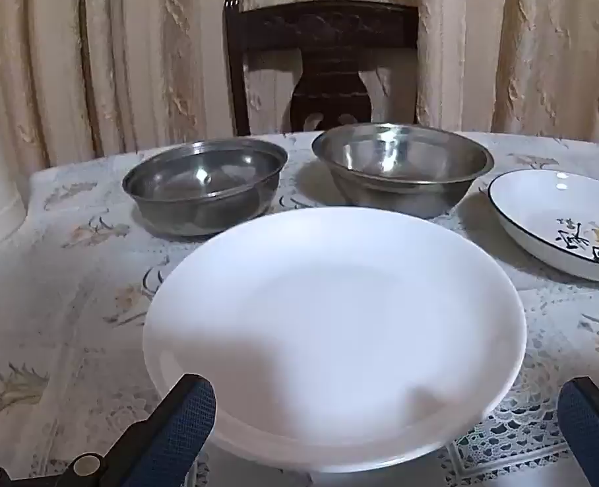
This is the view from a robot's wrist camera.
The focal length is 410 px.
Tell me whether point (282, 101) is closer to the camera than point (475, 278). Return a boolean.

False

Tell me whether point (406, 43) is closer to the camera than point (45, 228). Return a boolean.

False

Tell me whether point (424, 82) is closer to the camera than point (148, 290). Return a boolean.

False

